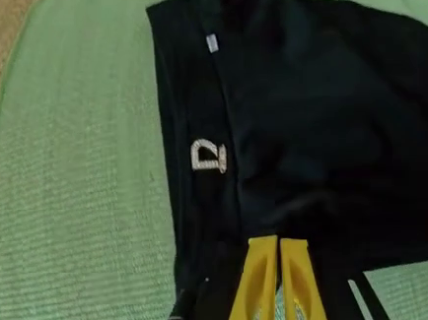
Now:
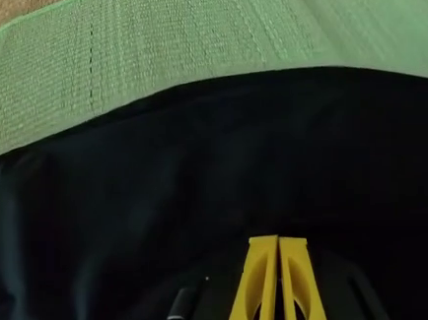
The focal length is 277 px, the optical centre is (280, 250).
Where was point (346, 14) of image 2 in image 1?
[425, 18]
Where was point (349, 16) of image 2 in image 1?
[426, 19]
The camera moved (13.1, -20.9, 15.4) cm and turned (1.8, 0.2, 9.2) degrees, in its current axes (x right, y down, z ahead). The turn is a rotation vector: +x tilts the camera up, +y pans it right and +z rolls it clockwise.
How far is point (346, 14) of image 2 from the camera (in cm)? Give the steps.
In image 1: (425, 18)
Lens distortion: too large to triangulate
Depth by eye ≈ 25.0 cm
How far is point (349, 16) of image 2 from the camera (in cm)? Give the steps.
In image 1: (426, 19)
Lens distortion: too large to triangulate
Depth by eye ≈ 25.0 cm
